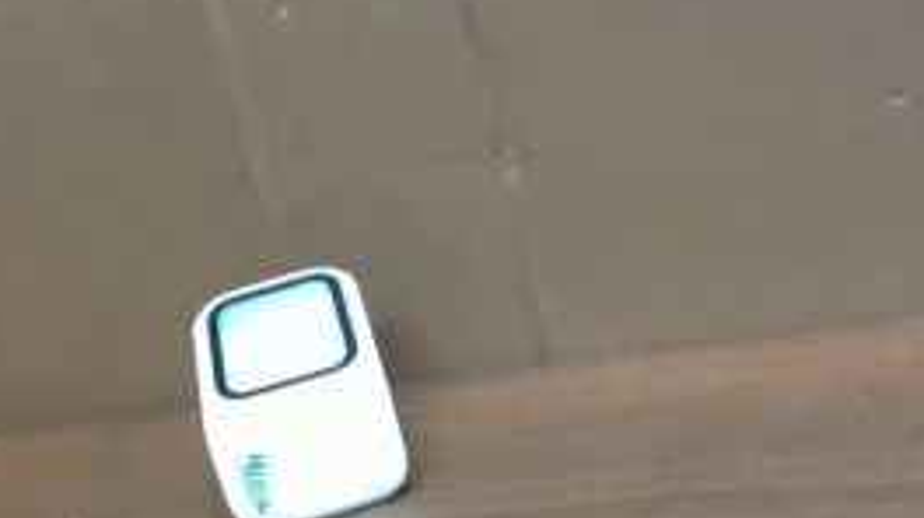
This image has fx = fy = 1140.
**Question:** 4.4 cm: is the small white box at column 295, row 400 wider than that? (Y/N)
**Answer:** Y.

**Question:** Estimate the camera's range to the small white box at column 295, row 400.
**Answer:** Approx. 53.4 cm.

